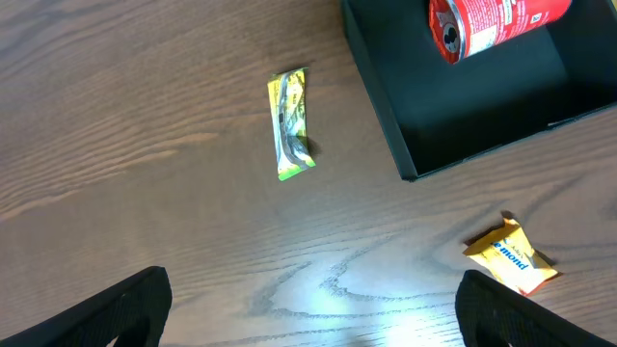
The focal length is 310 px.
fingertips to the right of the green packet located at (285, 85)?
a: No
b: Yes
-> b
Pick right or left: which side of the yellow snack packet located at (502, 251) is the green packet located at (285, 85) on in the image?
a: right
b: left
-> b
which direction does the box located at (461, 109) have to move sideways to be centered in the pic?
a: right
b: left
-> b
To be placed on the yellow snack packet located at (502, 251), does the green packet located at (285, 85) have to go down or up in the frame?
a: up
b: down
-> b
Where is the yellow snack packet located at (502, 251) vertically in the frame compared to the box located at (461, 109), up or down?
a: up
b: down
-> b
